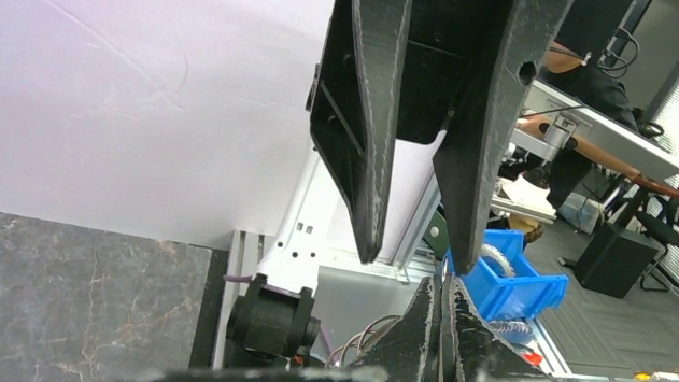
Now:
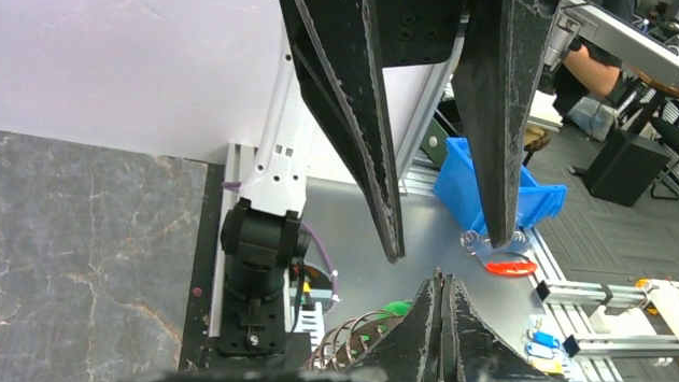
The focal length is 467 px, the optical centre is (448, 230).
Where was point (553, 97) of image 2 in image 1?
[547, 191]
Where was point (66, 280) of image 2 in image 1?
[55, 369]
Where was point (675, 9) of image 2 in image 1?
[650, 114]
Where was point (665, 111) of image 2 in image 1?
[648, 206]
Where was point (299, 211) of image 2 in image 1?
[312, 292]
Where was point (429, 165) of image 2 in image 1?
[431, 254]
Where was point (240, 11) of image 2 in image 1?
[260, 106]
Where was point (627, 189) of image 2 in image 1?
[617, 281]
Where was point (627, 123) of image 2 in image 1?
[613, 216]
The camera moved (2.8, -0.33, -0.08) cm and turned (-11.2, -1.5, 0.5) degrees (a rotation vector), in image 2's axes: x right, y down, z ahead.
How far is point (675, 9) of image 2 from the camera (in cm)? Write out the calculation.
In image 1: (650, 114)
Lens distortion: small
Without the rotation = (650, 114) rotated by (11.2, 1.5, -0.5) degrees = (679, 7)
Disparity in x = 679 - 675 = 4 px, too small to triangulate
Estimated depth ≈ 407.5 cm
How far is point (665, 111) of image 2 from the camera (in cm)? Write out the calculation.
In image 1: (648, 206)
Lens distortion: small
Without the rotation = (648, 206) rotated by (11.2, 1.5, -0.5) degrees = (668, 110)
Disparity in x = 668 - 665 = 3 px, too small to triangulate
Estimated depth ≈ 368.3 cm
